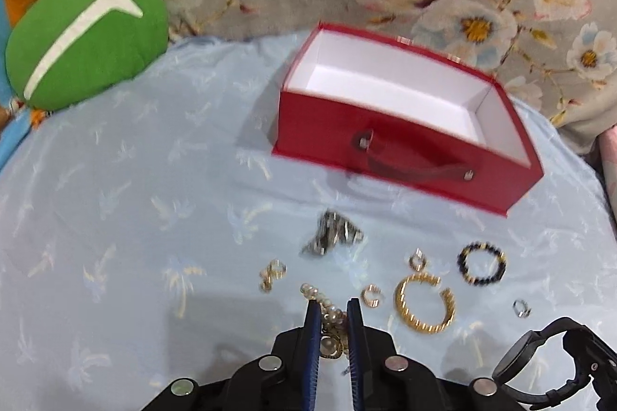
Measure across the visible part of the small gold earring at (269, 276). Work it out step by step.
Physical size ≈ 2.9 cm
Endpoints: (259, 287), (282, 263)
Apparent size = √((282 - 259)² + (287 - 263)²) = 33 px
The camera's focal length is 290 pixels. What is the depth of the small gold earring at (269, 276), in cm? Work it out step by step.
Distance = focal length · physical size / apparent size = 290 · 2.9 / 33 = 25.5 cm
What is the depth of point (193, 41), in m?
0.469
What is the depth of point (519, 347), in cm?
15.9
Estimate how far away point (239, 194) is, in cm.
28.5
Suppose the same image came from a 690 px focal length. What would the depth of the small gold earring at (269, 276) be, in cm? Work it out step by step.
Distance = focal length · physical size / apparent size = 690 · 2.9 / 33 = 60.6 cm
